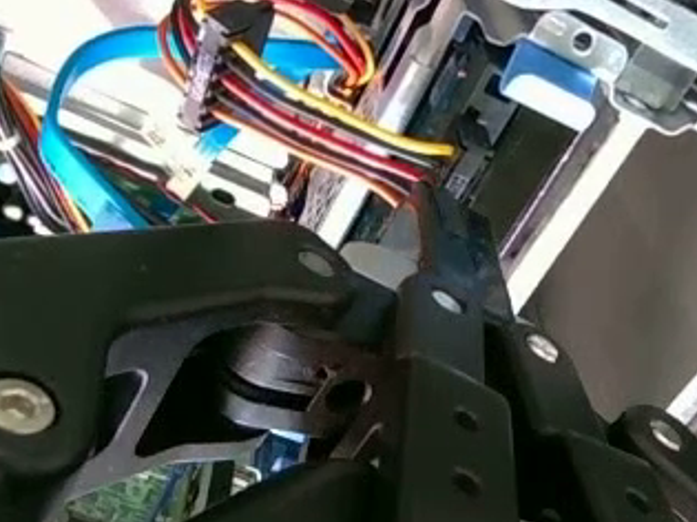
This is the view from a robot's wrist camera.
3D dist the surface at 7,5 to the surface at 240,200	10.6 cm
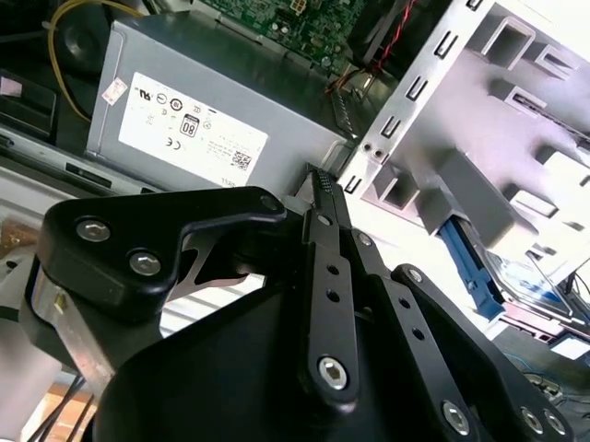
3D dist the surface at 243,190 to the surface at 266,147	9.6 cm
